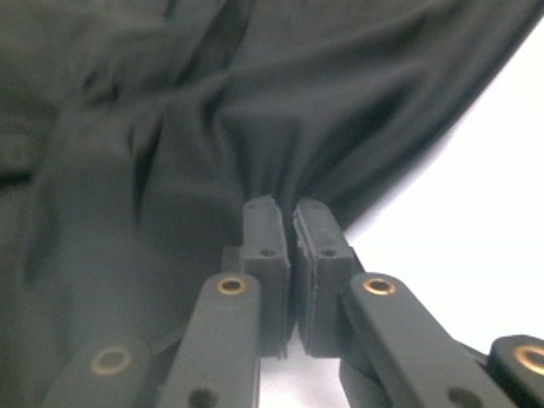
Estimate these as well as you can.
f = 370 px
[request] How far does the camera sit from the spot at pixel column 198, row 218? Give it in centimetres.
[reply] 13.4 cm
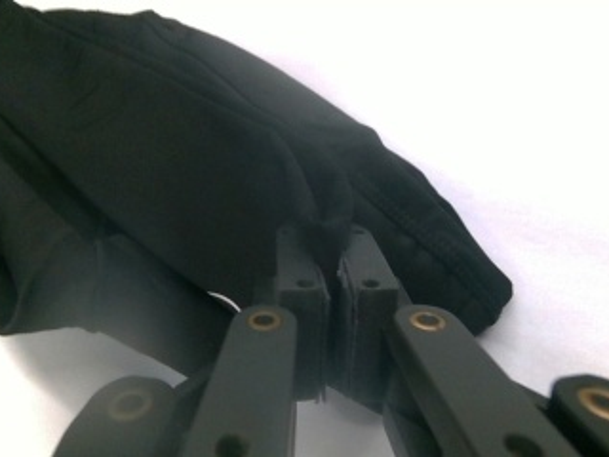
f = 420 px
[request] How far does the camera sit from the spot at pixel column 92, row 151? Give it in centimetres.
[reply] 15.3 cm
